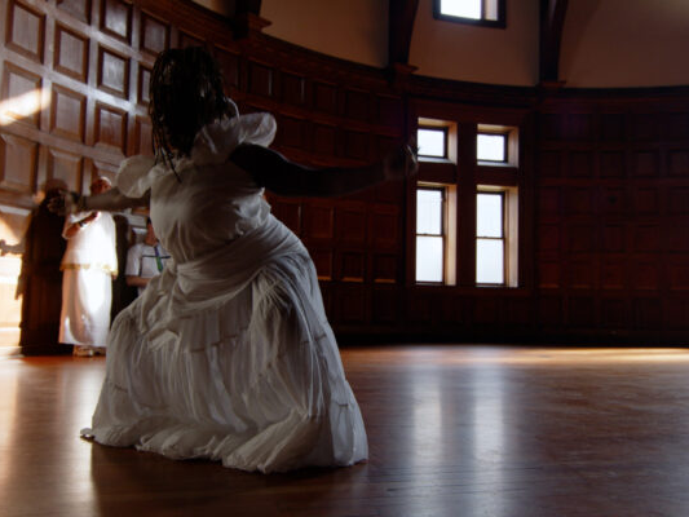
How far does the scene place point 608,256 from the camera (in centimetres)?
961

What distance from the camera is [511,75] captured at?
9.84 meters

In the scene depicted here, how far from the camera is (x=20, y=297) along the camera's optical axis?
16.7ft

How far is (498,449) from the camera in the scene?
2.05 metres

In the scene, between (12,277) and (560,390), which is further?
(12,277)

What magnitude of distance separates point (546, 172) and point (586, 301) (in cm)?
212

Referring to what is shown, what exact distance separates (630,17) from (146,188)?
10175 millimetres

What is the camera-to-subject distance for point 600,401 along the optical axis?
10.7 feet

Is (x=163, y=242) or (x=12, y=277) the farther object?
(x=12, y=277)

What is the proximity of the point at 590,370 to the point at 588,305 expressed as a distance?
4857mm

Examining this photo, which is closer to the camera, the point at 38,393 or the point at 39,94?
the point at 38,393

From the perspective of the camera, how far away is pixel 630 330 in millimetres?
9481

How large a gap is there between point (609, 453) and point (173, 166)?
5.48 feet

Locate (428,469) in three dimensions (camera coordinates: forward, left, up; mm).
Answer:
(1756, -240, -604)

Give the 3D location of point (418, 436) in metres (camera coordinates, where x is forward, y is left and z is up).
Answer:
(2.23, -0.27, -0.65)

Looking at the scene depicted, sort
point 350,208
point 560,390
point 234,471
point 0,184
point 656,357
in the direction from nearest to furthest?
point 234,471, point 560,390, point 0,184, point 656,357, point 350,208

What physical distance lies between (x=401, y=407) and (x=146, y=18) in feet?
17.4

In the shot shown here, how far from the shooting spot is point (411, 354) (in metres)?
6.38

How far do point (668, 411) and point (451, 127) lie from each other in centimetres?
734

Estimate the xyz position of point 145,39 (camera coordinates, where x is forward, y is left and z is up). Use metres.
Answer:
(6.39, 2.07, 2.28)

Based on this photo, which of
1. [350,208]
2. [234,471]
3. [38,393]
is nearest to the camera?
[234,471]

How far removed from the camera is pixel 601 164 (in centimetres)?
980

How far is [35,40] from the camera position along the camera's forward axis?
17.2ft
